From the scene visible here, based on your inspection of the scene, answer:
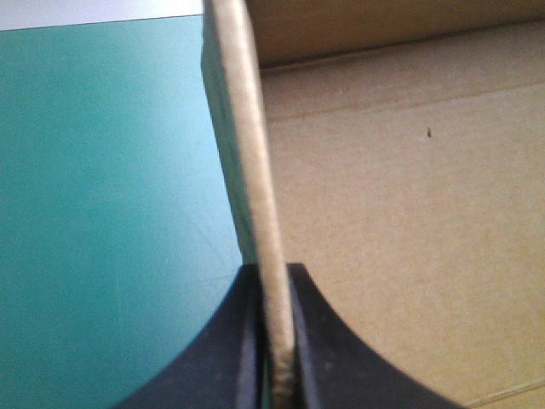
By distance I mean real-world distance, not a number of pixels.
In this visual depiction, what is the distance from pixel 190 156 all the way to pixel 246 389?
1.180ft

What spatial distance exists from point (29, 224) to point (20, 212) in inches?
0.58

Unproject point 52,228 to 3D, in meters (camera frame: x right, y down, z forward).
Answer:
(-0.185, 0.039, 0.363)

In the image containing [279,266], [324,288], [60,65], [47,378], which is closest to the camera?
[279,266]

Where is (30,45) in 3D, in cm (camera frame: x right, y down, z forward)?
(-26.4, -15.3, 47.0)

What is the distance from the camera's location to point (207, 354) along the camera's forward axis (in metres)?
0.07

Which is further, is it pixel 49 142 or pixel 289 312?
pixel 49 142

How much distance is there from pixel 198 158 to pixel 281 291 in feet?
1.11

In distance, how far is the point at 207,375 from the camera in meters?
0.07

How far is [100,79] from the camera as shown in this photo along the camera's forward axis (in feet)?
1.49

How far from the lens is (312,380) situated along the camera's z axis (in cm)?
6.5

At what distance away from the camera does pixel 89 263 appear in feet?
1.15

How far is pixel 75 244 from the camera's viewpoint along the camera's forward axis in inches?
14.10

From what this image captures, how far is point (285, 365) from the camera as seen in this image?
0.08 metres

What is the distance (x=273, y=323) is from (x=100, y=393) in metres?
0.28

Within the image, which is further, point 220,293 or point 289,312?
point 220,293

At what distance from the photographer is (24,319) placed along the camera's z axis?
326 millimetres
